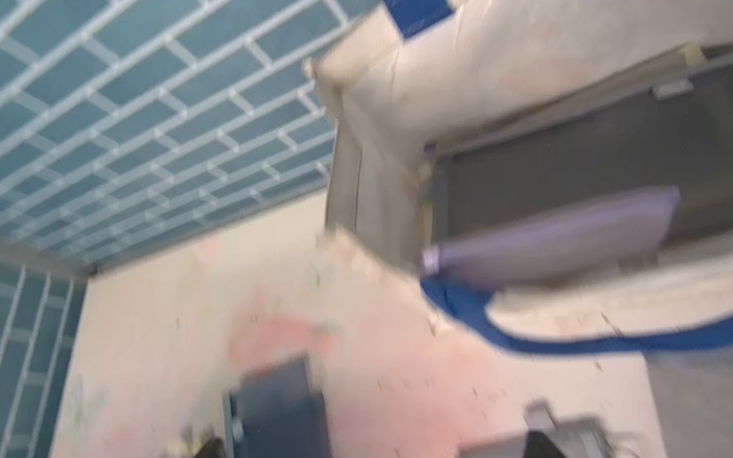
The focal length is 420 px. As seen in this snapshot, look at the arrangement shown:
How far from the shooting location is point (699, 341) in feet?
0.92

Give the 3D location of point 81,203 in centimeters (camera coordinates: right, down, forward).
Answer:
(-43.3, -3.6, 63.3)

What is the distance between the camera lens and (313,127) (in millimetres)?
516

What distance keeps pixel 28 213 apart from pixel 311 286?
0.48m

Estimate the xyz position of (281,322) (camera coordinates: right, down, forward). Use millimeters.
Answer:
(-109, 110, 541)

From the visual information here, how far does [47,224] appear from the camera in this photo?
0.68m

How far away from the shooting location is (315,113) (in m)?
0.49

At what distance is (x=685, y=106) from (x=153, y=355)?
692 mm

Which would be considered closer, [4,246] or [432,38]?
[432,38]

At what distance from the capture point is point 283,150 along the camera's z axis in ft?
1.82

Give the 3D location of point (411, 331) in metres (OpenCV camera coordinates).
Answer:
(0.048, 0.102, 0.453)

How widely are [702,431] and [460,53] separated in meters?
0.32

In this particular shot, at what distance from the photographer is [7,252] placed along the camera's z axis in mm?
714

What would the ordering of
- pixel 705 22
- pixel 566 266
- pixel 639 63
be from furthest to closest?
pixel 639 63
pixel 705 22
pixel 566 266

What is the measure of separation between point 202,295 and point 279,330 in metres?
0.17

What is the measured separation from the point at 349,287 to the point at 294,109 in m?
0.21

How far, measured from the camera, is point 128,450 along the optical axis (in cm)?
59.9

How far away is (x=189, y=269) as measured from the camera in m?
0.66

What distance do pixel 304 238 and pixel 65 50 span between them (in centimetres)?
32.0

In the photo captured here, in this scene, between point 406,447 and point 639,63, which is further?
point 406,447

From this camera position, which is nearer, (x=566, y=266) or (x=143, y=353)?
(x=566, y=266)

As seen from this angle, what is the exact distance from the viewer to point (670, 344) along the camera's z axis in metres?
0.29

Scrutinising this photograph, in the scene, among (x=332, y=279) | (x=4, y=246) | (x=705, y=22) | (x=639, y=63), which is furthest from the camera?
(x=4, y=246)
